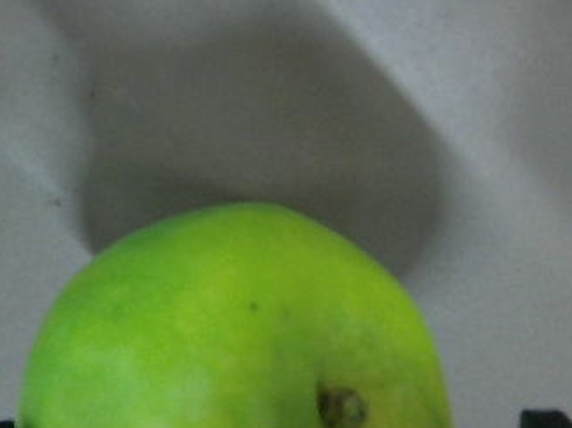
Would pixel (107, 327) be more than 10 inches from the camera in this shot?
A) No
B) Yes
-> A)
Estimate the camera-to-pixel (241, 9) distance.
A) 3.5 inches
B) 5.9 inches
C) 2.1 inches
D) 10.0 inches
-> B)
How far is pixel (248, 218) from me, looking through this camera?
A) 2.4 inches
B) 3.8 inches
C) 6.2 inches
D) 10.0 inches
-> C)
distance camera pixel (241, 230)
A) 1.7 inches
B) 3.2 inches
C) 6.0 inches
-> C)
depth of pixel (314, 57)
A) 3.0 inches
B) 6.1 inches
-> B)
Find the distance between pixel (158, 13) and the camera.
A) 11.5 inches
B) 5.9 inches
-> B)
